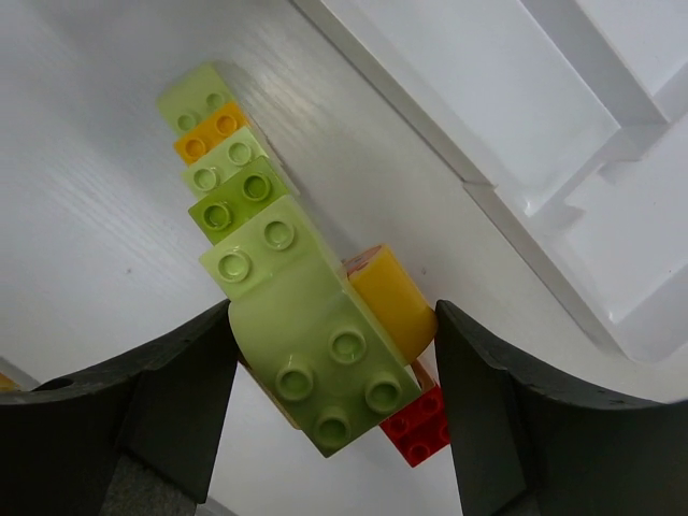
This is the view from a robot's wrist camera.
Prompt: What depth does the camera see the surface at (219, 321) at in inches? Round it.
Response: 5 inches

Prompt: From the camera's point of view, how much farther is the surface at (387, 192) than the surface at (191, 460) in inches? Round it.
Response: 5 inches

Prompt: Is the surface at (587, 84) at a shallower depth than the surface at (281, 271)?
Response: no

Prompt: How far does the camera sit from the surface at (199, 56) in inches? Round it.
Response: 8 inches

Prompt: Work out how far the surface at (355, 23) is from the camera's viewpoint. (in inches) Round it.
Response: 8 inches

